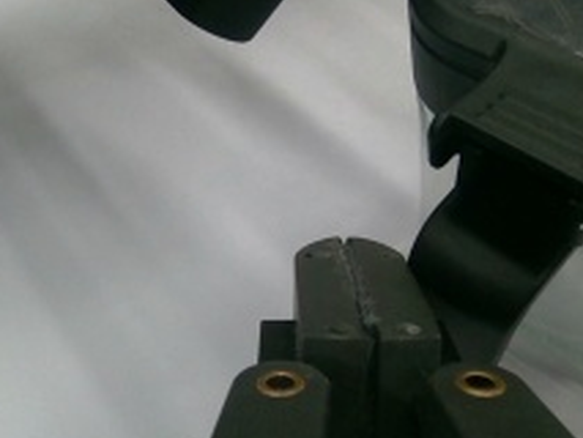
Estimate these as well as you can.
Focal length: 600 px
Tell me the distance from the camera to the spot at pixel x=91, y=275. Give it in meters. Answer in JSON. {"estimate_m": 0.186}
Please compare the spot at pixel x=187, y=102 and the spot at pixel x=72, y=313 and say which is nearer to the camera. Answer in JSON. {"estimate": "spot at pixel x=72, y=313"}
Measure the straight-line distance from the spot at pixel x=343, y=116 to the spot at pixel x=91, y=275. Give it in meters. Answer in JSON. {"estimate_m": 0.096}
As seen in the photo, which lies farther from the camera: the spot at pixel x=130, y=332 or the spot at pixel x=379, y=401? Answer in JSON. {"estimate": "spot at pixel x=130, y=332"}
